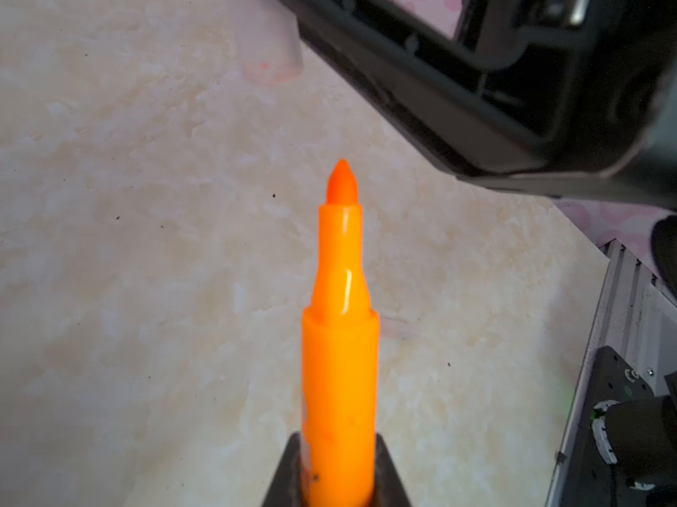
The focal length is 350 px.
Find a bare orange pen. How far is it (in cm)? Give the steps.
Position in the image: (352, 467)
Edges: (302, 362), (377, 363)
Size in pixels = √((377 − 302)² + (363 − 362)²) = 75 px
Physical size ≈ 1.4 cm
Distance from the camera = focal length × physical size / size in pixels = 350 × 1.4 / 75 = 6.5 cm
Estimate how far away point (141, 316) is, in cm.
23.5
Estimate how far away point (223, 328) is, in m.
0.253
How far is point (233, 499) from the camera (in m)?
0.208
